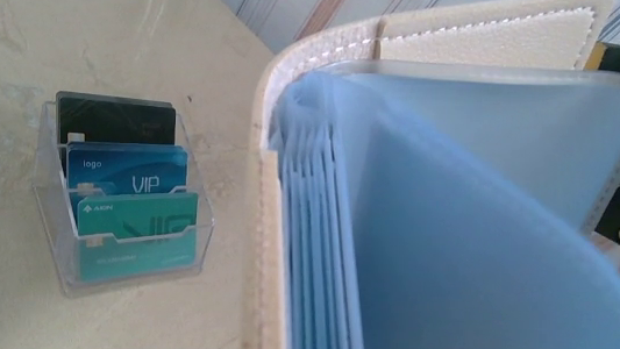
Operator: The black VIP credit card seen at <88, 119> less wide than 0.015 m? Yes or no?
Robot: no
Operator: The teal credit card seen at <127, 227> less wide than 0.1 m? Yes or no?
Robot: yes
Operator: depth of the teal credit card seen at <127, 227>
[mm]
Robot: 317 mm.
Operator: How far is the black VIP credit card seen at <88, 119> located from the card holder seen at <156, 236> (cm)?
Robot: I get 9.4 cm.
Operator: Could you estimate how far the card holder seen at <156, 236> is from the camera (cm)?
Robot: The card holder seen at <156, 236> sits about 32.4 cm away.
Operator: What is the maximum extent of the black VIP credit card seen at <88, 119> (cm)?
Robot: Roughly 8.4 cm at its longest.
